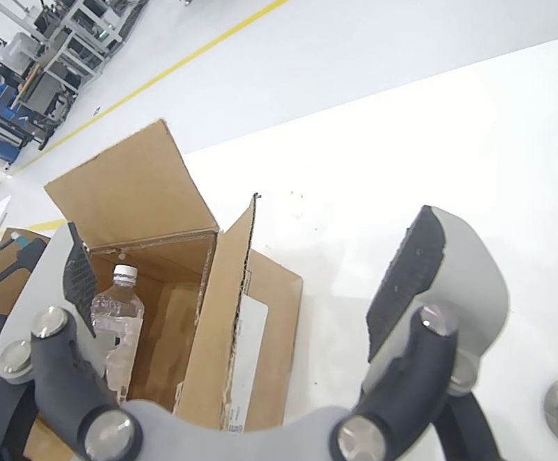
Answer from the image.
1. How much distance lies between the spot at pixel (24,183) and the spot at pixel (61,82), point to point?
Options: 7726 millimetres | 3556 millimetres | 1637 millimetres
1637 millimetres
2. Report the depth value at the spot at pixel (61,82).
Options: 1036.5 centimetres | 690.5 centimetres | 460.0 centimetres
460.0 centimetres
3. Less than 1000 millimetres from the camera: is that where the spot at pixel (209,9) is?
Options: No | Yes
No
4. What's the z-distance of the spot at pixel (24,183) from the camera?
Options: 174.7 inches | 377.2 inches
174.7 inches
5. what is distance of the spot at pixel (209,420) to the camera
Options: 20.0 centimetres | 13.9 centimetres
20.0 centimetres
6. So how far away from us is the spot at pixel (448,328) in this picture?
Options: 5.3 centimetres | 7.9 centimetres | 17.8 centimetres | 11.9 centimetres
7.9 centimetres
